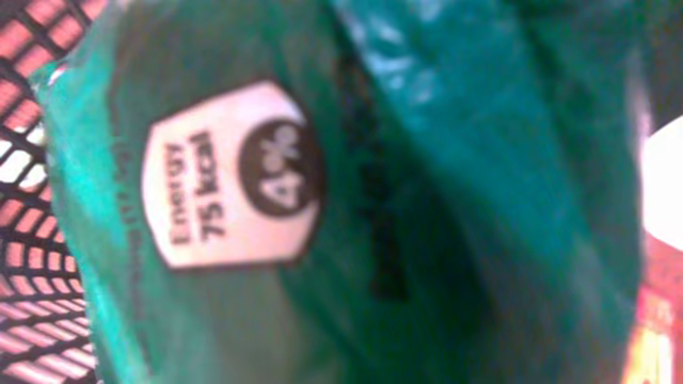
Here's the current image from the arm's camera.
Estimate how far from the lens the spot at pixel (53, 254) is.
Approx. 32.4cm.
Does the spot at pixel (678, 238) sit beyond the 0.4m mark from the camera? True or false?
True.
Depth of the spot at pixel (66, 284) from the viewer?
Approx. 33.1cm.
